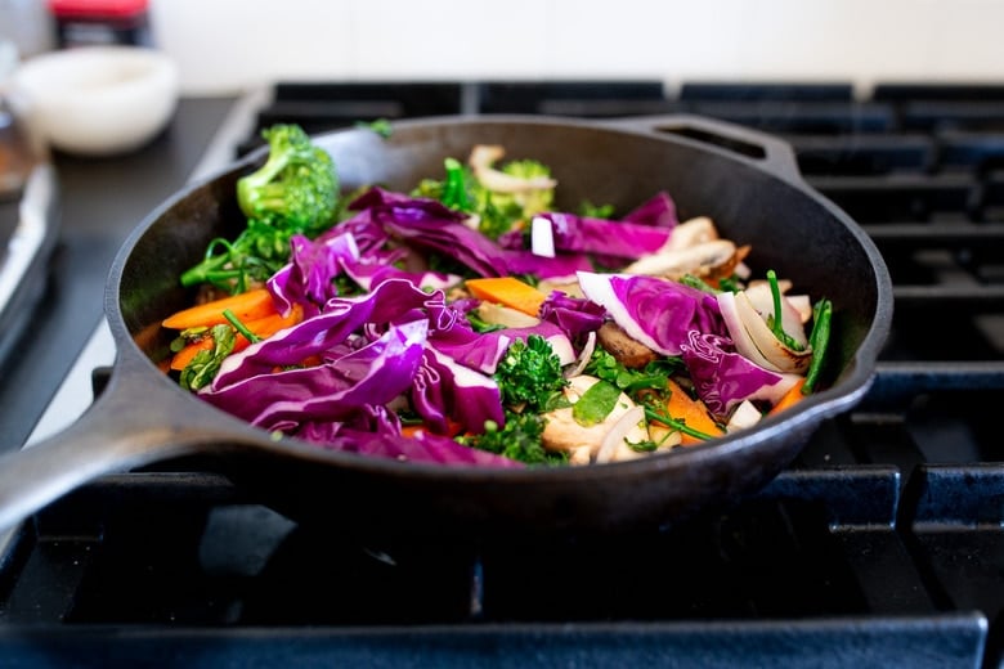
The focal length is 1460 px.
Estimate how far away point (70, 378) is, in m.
0.59
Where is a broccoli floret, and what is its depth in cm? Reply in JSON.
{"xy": [273, 212], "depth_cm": 60.7}
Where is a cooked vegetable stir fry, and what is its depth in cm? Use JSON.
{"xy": [488, 317], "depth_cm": 57.6}
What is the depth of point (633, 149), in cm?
66.2
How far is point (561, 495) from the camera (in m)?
0.44
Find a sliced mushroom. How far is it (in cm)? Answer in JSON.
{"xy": [686, 260], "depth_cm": 60.7}
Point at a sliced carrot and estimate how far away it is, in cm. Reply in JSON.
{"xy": [241, 340], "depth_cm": 55.8}
